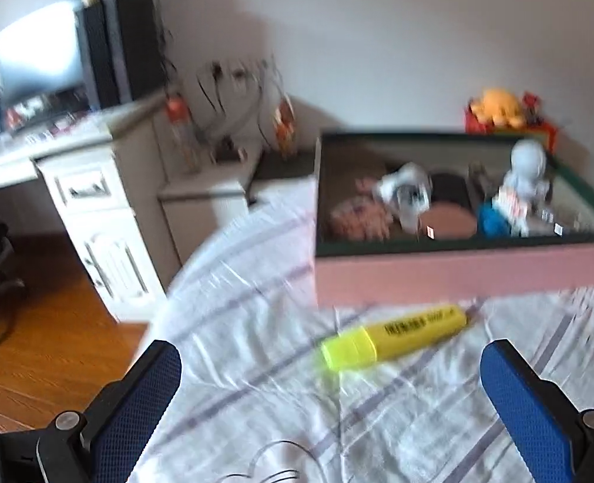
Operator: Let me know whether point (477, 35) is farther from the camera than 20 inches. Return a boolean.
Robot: True
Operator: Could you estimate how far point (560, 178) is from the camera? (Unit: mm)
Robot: 328 millimetres
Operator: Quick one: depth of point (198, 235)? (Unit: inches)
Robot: 47.1 inches
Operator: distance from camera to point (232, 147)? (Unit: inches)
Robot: 51.4 inches
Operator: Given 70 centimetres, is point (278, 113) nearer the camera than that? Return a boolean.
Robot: False
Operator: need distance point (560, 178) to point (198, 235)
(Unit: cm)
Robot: 107.4 centimetres
